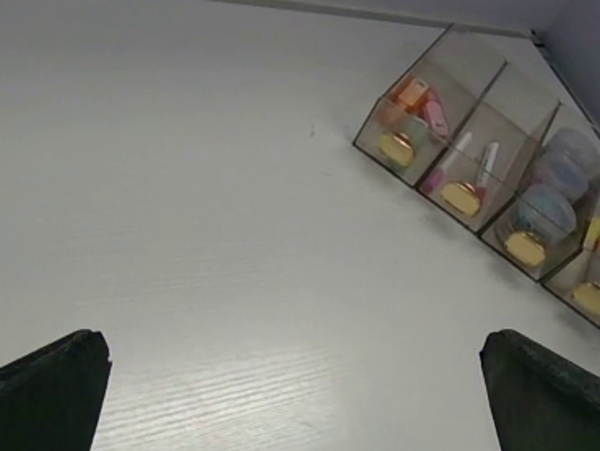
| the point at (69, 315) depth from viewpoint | 0.427 m |
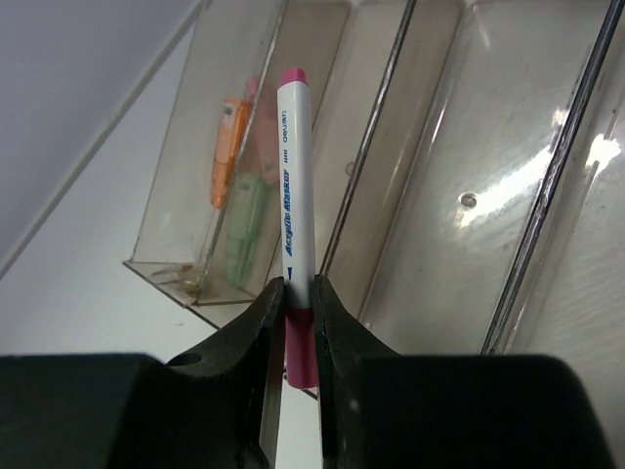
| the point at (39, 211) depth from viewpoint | 0.532 m |
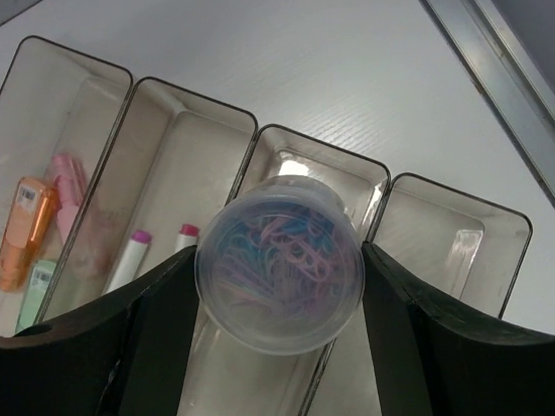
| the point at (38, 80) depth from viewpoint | 0.310 m |
